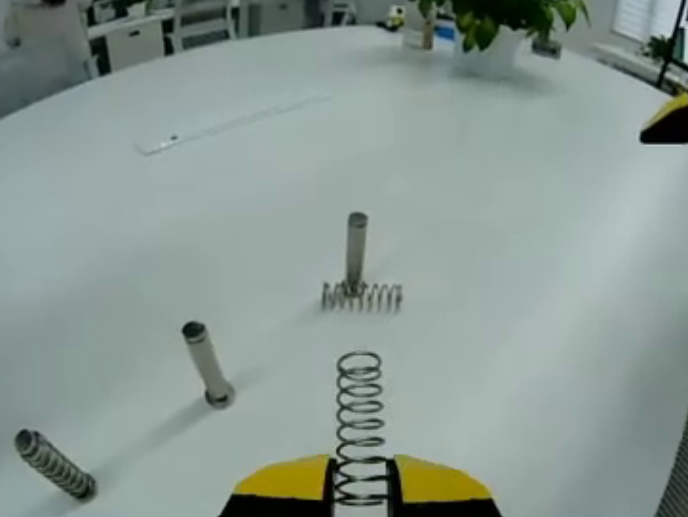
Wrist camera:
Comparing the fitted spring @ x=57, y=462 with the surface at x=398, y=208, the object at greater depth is the surface at x=398, y=208.
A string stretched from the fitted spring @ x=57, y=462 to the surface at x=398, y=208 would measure 31.4 centimetres.
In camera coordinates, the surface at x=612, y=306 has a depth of 26.4 centimetres.
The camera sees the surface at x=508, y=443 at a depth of 18.6 centimetres.
